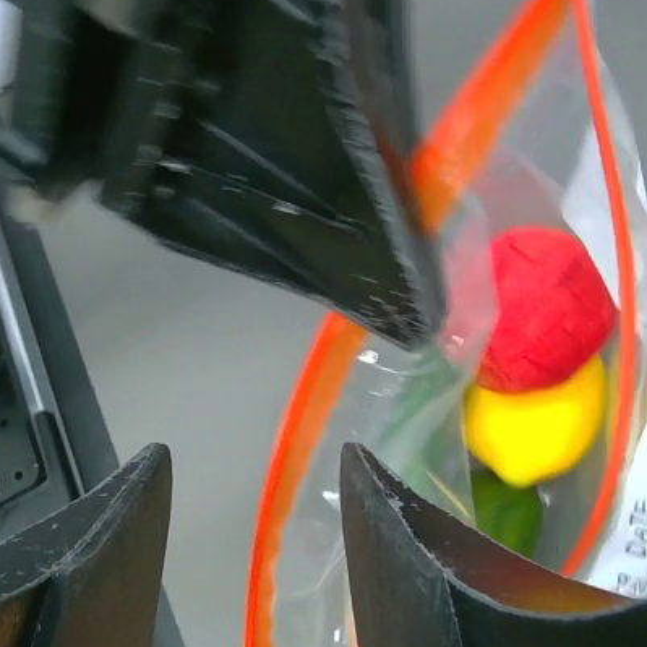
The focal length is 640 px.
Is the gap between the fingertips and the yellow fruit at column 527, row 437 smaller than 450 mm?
Yes.
